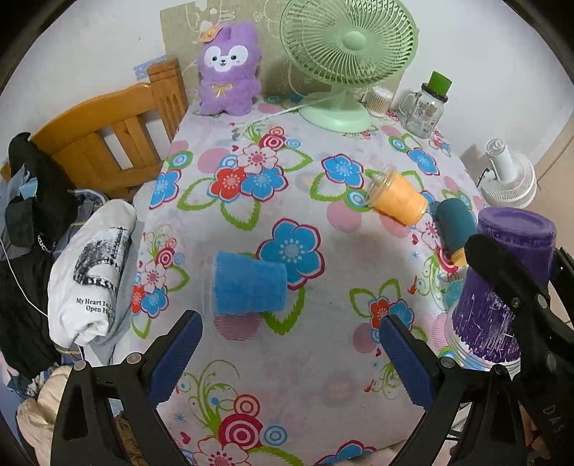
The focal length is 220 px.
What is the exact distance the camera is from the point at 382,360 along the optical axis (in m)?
0.229

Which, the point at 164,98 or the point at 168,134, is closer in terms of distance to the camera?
the point at 164,98

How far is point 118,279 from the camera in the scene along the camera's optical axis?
35.6cm

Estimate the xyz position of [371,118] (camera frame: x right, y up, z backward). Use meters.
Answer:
(0.204, 0.327, -0.449)

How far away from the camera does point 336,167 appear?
356 millimetres

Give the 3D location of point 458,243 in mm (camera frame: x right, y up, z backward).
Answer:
(261, 10, -266)

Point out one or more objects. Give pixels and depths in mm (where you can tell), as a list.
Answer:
- white T-shirt [91,276]
- purple plush rabbit [229,71]: 317 mm
- dark teal cup [455,224]: 277 mm
- pale green fan [346,53]
- blue fuzzy cup [249,285]: 200 mm
- orange cup [398,199]: 271 mm

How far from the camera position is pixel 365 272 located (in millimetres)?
277

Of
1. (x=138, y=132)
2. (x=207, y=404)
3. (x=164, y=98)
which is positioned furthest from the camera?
(x=138, y=132)

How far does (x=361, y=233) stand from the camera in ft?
0.988

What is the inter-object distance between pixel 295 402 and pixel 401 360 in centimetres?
17.8

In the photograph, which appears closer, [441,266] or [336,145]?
[441,266]

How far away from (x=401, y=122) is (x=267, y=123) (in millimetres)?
354

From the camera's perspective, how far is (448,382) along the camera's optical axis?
52mm

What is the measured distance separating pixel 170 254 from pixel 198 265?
4.7 cm

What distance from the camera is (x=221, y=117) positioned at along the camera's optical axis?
0.405 meters

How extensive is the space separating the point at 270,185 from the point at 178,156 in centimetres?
19.4

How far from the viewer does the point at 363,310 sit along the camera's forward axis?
256mm
